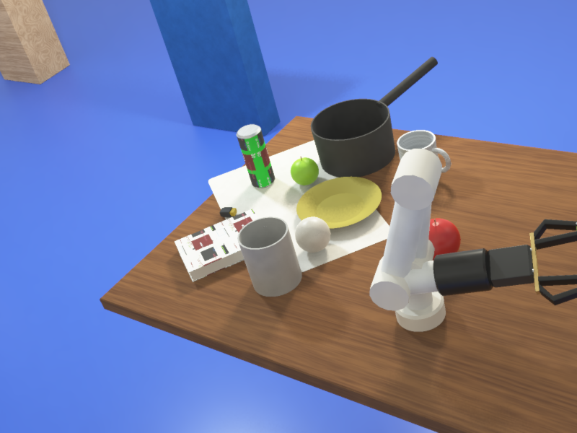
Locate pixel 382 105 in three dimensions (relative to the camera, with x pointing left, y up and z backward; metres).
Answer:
(-0.202, 0.237, -1.682)

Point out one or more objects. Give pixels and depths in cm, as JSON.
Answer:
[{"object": "book", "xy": [213, 246], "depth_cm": 152.5}, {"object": "can", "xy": [255, 156], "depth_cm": 164.7}]

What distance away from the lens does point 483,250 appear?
1144 millimetres

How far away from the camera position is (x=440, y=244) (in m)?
1.329

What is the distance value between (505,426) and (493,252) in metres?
0.244

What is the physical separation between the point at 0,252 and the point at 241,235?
1876mm

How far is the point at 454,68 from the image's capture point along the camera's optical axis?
331.1cm

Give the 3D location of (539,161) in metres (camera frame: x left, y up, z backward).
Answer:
(-0.494, 0.109, -1.544)

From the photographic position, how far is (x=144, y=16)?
476.0cm

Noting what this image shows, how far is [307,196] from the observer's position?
1.604 metres

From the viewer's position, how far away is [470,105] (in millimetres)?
3039

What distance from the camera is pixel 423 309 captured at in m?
1.239

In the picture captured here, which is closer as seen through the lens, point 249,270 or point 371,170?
point 249,270

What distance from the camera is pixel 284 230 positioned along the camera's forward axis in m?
1.406

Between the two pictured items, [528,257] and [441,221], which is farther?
[441,221]

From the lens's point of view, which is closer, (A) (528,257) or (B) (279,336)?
(A) (528,257)

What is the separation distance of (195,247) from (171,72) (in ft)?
8.529

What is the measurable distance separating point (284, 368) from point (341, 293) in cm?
18.0
